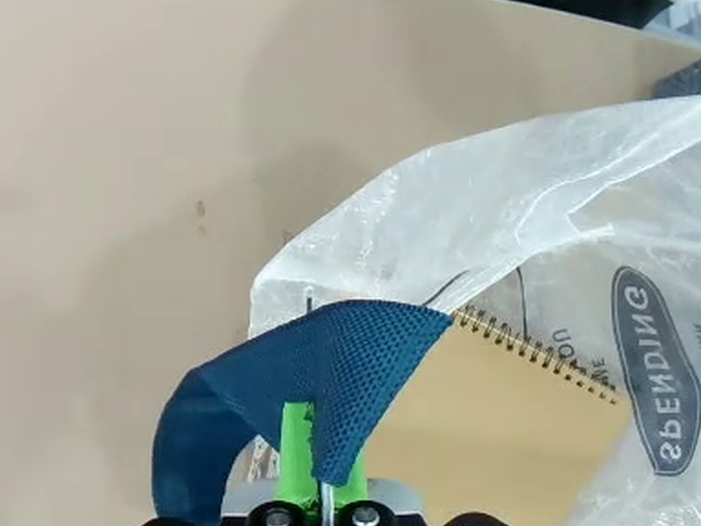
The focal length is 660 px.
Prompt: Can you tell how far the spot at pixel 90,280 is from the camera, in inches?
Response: Roughly 14.8in.

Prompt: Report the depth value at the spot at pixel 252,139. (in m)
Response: Roughly 0.407m.

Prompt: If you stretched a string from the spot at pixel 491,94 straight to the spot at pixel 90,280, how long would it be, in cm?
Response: Roughly 29.9cm.

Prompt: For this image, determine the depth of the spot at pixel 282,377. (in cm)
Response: Roughly 14.6cm.

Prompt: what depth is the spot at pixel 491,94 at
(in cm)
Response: Roughly 45.7cm.

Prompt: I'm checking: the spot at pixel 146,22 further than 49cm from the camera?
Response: No.

